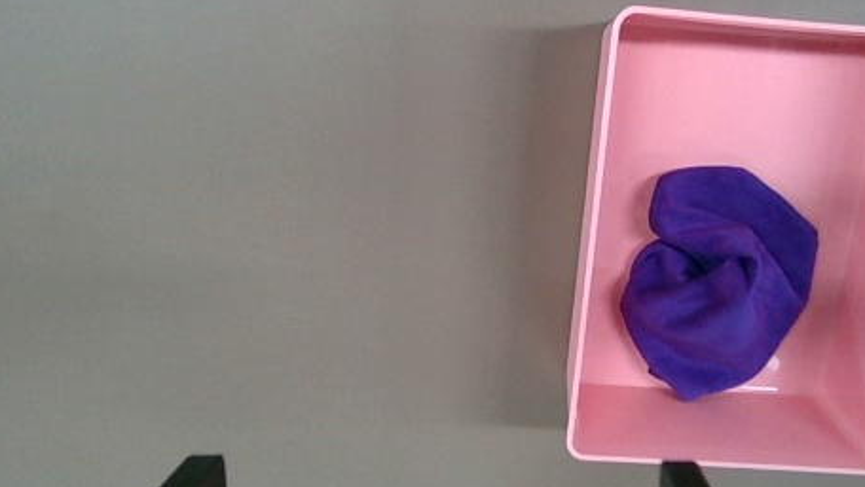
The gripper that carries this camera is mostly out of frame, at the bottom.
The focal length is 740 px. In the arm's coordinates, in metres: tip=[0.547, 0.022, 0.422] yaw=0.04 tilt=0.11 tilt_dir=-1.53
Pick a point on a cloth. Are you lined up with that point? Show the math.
Cloth: pixel (719, 279)
Spot straight below the gripper: (480, 162)
Error right in the picture ≈ 0.180 m
Error up in the picture ≈ -0.085 m
Picture right, in the arm's axes = (cos(yaw), sin(yaw)) = (cos(0.04), sin(0.04)) = (0.999, 0.040)
Picture up, in the arm's axes = (-sin(yaw), cos(yaw)) = (-0.040, 0.999)
Move = error right · picture right + error up · picture up = 0.180 · (0.999, 0.040) + (-0.085) · (-0.040, 0.999) = (0.183, -0.078) m
Target = tip + move = (0.547, 0.022) + (0.183, -0.078) = (0.730, -0.056) m
Distance to move = √(0.183² + (-0.078)²) = 0.199 m
Lined up (within 0.02 m)? 0.199 ≥ 0.02, so no
